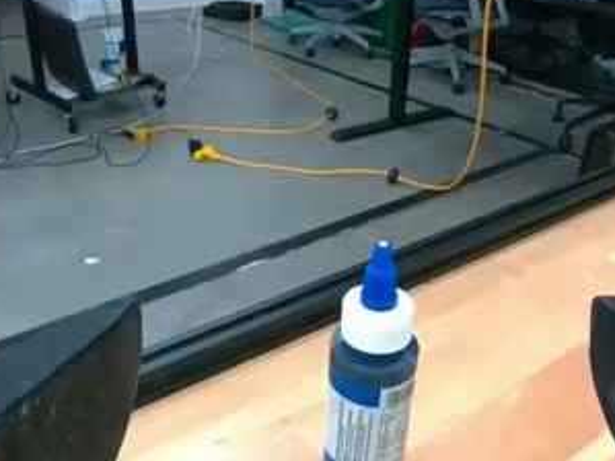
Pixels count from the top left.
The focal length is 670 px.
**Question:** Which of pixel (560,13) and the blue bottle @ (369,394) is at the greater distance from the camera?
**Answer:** pixel (560,13)

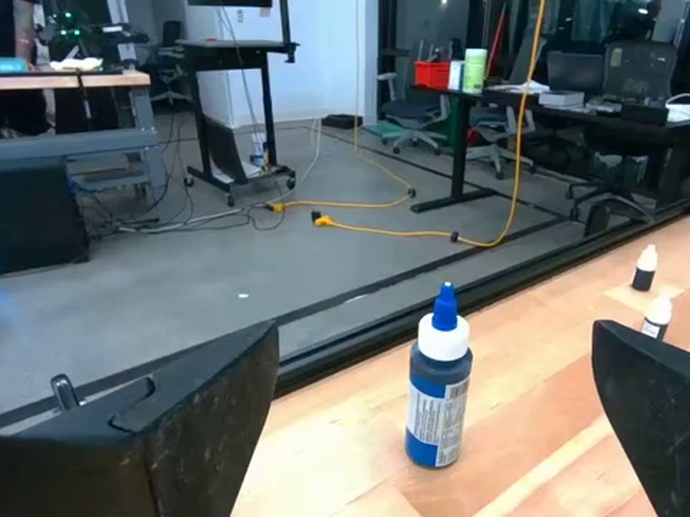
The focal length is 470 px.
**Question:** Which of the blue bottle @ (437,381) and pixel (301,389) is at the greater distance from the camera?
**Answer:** pixel (301,389)

